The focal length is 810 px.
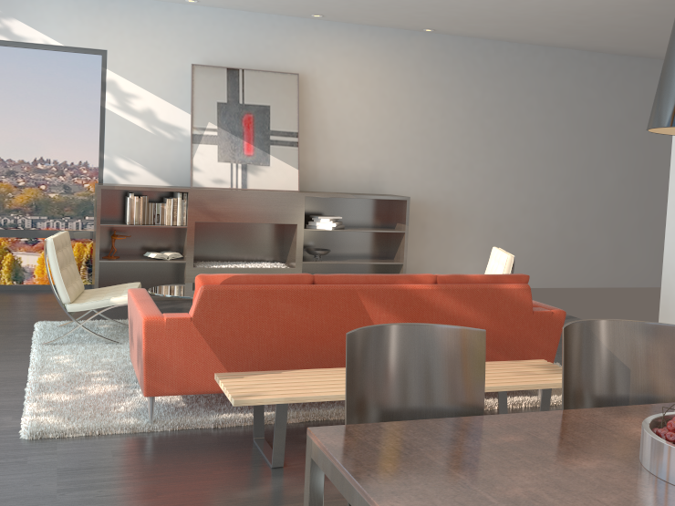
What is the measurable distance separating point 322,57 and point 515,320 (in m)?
5.28

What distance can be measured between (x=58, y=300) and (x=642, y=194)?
807 centimetres

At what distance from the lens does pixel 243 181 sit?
8.84 metres

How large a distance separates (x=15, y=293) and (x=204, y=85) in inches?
115

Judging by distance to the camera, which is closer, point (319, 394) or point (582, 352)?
point (582, 352)

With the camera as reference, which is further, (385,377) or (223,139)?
(223,139)

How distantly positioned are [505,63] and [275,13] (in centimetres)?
305

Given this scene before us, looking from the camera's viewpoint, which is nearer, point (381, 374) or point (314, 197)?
point (381, 374)

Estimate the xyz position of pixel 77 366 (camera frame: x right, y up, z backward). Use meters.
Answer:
(-1.74, -0.76, -5.51)

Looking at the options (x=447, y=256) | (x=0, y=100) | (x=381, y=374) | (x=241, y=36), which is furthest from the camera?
(x=447, y=256)

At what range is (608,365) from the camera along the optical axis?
9.44 feet

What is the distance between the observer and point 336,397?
13.0 ft

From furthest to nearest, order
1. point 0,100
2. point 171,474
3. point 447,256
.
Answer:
point 447,256 > point 0,100 > point 171,474

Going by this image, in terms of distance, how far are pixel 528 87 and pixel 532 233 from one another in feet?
6.20

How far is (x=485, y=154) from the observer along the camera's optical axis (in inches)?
400

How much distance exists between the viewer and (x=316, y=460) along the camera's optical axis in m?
2.26

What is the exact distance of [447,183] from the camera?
395 inches

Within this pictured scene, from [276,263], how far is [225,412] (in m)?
4.19

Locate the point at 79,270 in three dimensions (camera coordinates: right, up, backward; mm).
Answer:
(-2778, -184, -8821)

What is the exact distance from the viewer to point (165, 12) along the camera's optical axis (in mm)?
8711

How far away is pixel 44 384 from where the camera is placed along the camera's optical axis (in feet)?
16.7

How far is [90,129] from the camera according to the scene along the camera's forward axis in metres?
8.68

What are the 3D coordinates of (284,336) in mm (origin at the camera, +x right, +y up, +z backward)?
(-294, -464, -4510)
